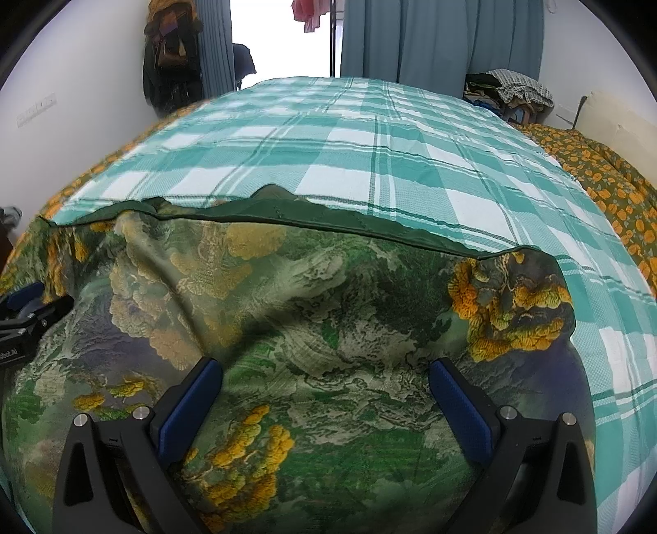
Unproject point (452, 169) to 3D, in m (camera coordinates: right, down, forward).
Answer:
(0.196, -0.172, 0.328)

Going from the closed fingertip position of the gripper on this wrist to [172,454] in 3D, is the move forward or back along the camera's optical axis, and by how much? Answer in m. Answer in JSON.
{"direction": "back", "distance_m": 0.075}

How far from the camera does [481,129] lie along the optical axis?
58.0 centimetres

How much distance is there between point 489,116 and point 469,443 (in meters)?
1.332

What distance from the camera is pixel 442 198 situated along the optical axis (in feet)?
0.868

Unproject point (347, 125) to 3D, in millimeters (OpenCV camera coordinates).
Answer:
(43, -308, 432)

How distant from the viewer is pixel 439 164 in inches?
13.27

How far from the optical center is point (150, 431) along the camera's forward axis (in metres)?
0.053

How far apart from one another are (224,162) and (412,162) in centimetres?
27.8

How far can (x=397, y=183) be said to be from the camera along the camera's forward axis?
0.914 ft

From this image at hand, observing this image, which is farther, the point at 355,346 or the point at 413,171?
the point at 413,171

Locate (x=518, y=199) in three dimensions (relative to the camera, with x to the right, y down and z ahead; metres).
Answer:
(0.302, -0.127, 0.295)

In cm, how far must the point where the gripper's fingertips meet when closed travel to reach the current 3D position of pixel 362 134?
41.0

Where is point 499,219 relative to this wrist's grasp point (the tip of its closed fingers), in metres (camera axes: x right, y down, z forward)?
(0.213, -0.112, 0.120)

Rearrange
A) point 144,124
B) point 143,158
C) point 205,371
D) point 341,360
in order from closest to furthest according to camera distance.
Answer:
point 205,371, point 341,360, point 143,158, point 144,124

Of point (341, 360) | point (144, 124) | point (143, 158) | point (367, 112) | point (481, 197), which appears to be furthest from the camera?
point (144, 124)

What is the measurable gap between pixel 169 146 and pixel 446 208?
534 millimetres

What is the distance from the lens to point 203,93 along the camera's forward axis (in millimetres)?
1629

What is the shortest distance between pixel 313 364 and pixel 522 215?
1.133 ft

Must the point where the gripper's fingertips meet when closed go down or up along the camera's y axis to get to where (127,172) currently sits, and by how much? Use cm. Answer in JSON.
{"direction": "up", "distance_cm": 24.6}

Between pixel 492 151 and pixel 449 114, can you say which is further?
pixel 449 114

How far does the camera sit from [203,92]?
162.7cm

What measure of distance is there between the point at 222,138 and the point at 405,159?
1.112 feet

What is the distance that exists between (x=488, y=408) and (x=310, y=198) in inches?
9.29

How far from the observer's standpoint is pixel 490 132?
0.575m

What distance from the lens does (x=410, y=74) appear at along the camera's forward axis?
1343mm
